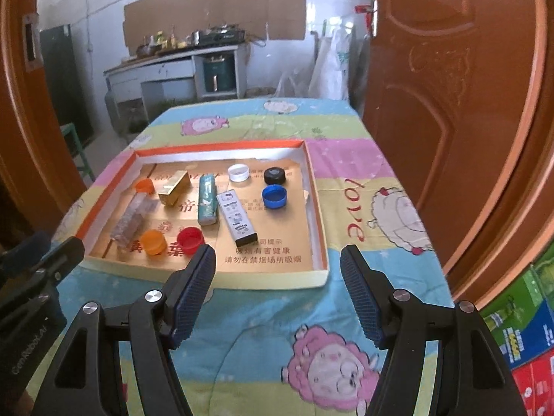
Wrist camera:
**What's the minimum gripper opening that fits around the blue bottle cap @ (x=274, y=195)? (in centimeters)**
3.0

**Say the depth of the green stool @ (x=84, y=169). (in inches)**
50.9

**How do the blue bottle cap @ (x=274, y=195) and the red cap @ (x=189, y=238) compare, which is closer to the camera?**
red cap

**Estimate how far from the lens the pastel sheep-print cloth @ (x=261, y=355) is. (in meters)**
0.155

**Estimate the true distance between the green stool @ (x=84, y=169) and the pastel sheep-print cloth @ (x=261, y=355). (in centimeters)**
184.9

